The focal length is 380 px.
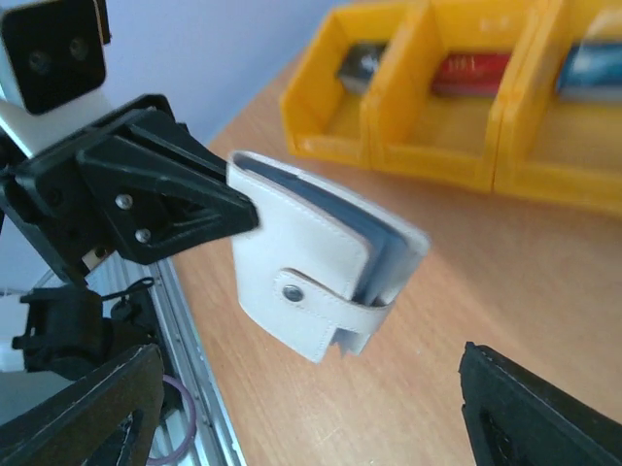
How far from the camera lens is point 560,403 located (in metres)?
0.063

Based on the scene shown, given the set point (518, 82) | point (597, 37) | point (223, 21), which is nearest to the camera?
point (518, 82)

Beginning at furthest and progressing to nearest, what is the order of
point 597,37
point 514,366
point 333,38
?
point 333,38 > point 597,37 > point 514,366

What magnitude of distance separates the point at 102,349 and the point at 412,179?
375 millimetres

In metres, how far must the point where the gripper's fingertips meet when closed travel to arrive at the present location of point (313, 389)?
0.292

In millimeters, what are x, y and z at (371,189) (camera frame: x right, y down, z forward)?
(69, -44, 420)

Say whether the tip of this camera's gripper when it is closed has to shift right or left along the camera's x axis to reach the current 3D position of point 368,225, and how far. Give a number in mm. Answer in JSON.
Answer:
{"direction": "right", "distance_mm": 22}

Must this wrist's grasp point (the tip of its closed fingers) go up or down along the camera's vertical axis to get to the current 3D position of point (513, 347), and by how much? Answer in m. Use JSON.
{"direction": "down", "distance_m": 0.057}

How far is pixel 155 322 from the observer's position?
500 mm

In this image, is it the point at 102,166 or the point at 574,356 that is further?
the point at 574,356

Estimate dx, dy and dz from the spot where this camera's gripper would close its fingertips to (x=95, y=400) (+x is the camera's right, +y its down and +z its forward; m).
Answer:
(-0.038, -0.004, -0.028)

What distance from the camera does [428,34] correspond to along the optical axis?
15.22 inches

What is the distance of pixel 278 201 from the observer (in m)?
0.147

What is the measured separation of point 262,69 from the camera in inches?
25.65

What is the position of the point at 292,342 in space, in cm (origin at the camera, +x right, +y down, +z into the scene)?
(-0.9, 5.9, 20.2)

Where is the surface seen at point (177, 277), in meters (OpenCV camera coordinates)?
(-0.180, 0.065, 0.526)

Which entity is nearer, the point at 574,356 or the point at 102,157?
the point at 102,157

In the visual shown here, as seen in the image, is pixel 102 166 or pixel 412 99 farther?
pixel 412 99

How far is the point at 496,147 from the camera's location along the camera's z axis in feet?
0.985

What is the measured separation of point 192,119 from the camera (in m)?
0.655

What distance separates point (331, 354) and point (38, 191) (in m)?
0.284

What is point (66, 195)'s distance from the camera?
0.166 metres

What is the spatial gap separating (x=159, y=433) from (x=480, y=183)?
43.0cm

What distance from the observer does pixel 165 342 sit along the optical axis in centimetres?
48.0

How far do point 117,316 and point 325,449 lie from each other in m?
0.357

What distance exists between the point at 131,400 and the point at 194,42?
1.987ft

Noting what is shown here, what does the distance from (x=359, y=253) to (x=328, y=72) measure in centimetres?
38.2
